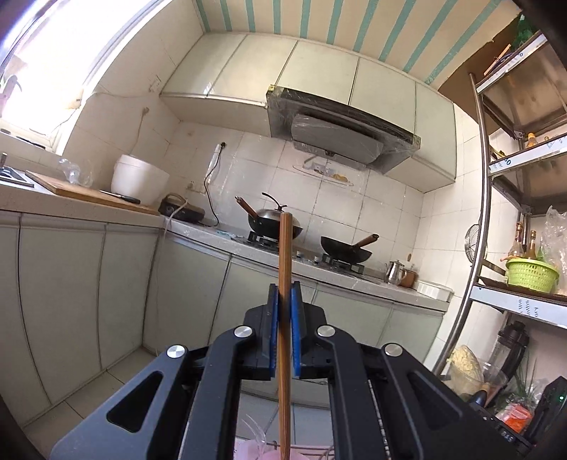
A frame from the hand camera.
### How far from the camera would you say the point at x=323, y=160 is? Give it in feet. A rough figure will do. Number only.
5

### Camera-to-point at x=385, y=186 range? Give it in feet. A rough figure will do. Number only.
5

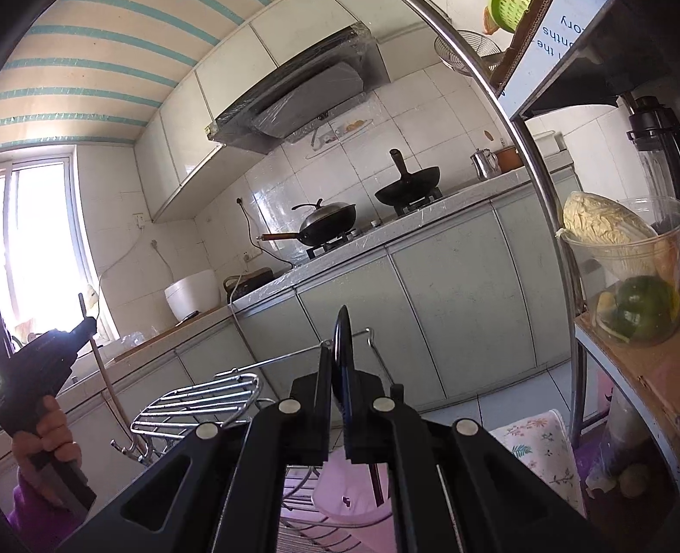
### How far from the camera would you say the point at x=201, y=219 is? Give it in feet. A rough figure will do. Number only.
6

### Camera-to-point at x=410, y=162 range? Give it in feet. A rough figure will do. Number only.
4

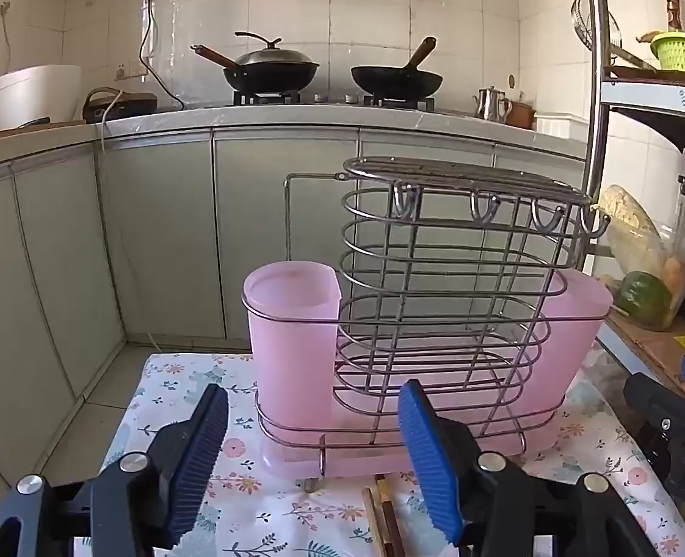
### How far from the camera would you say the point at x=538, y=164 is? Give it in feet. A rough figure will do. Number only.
3

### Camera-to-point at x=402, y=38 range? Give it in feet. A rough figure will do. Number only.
4

